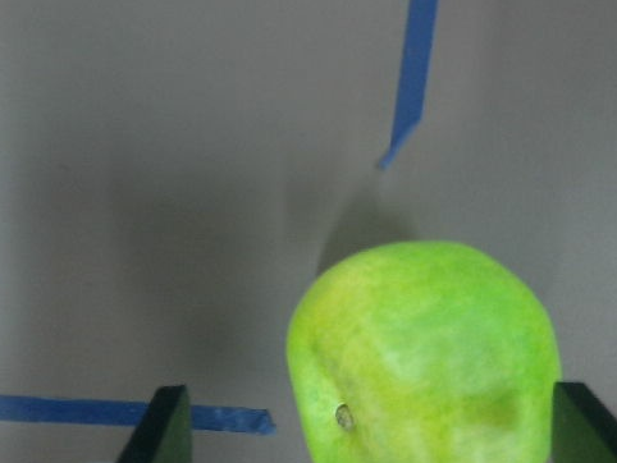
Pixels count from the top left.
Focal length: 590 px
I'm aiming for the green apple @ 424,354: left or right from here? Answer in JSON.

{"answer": "right"}

